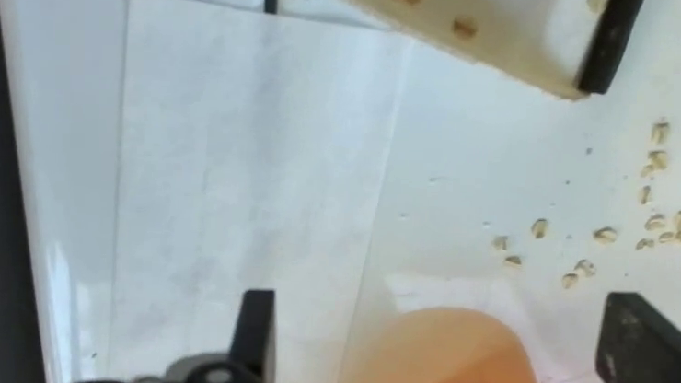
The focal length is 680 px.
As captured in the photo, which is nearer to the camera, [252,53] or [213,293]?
[252,53]

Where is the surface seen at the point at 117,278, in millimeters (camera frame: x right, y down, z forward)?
(-83, 32, 244)

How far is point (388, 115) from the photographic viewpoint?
0.25 meters

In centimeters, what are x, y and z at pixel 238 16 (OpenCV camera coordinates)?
(-3.3, -5.6, 22.2)

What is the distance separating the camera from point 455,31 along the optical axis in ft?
0.78

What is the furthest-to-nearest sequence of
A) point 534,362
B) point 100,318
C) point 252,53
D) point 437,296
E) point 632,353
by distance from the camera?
point 534,362 → point 437,296 → point 100,318 → point 252,53 → point 632,353

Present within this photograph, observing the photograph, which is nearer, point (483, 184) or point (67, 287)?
point (67, 287)

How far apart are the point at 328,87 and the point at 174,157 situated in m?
0.06

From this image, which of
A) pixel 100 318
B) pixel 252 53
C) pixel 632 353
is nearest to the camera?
pixel 632 353

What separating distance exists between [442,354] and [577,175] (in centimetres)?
9.3

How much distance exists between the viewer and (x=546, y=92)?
24.7cm

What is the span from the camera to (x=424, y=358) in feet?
0.95

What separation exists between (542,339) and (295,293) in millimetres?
115

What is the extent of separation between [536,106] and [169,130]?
133 millimetres

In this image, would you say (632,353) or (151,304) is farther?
(151,304)

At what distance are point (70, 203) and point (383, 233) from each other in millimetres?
115

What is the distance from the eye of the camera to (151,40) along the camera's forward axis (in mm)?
218

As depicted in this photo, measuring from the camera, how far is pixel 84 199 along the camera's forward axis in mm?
231

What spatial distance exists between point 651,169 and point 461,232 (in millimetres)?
80

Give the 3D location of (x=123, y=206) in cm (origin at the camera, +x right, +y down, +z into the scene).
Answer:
(-7.7, 0.5, 23.5)

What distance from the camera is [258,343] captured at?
12.8 cm

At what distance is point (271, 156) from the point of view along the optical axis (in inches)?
9.53

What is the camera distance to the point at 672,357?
5.18 inches
